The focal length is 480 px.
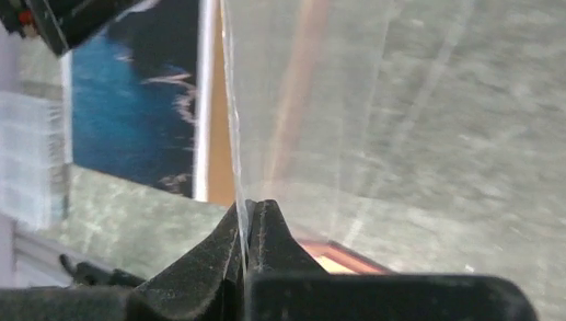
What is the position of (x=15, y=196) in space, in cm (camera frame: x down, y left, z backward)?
(5.8, 42.8, -75.1)

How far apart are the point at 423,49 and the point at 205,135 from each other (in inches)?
10.64

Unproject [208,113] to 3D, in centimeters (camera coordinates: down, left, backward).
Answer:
(-5.6, 8.8, -55.9)

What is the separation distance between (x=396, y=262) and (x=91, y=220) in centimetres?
48.0

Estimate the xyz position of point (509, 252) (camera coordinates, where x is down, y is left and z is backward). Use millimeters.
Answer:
(77, -191, -404)

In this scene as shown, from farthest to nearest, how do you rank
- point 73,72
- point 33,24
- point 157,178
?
point 73,72 > point 157,178 > point 33,24

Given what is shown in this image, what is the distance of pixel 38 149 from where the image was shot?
70.7 centimetres

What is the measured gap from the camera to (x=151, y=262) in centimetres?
65.7

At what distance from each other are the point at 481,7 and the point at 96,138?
1.743 feet

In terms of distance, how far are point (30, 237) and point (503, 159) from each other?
767mm

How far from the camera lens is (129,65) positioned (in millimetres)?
623

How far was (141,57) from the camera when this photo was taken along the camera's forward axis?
60.9cm

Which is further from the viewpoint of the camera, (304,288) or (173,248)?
(173,248)

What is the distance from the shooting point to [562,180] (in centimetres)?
37.5

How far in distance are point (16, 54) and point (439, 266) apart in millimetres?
728

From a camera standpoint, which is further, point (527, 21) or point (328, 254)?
point (328, 254)

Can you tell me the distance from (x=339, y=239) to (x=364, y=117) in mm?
127

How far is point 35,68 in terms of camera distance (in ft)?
2.45

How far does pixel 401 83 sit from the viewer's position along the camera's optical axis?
0.43m

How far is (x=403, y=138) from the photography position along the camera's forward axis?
0.44m

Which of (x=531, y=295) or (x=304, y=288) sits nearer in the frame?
(x=304, y=288)

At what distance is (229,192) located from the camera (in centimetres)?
55.7

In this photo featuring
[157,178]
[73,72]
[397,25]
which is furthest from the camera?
[73,72]
